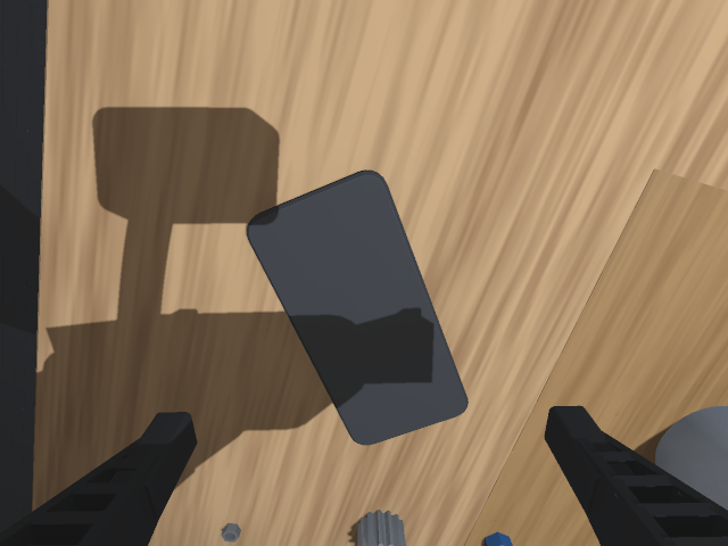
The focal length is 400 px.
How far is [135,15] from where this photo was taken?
0.157 m

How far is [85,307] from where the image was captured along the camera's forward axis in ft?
0.656

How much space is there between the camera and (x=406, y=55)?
16.4 centimetres

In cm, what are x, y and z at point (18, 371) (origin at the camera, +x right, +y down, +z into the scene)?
(-86.8, 24.7, 100.5)

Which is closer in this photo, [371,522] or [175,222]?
[175,222]

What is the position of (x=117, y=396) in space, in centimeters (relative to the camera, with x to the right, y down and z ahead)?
(-13.4, 6.7, 21.8)

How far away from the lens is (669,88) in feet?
0.557

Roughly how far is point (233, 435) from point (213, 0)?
0.212 m

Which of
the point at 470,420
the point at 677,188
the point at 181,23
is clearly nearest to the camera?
the point at 181,23

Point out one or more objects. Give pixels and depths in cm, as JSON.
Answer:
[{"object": "nut", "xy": [231, 532], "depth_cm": 24.8}, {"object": "gear", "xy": [381, 530], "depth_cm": 23.8}, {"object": "phone", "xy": [360, 306], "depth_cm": 19.3}]

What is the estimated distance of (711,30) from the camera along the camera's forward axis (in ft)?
0.534

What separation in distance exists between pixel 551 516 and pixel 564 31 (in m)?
0.273

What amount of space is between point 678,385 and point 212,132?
274 mm

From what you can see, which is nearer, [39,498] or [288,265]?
[288,265]

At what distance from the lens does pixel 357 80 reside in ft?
0.547

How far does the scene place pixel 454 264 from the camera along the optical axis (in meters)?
0.195

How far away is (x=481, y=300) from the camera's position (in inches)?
7.97

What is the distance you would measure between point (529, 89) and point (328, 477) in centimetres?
23.2
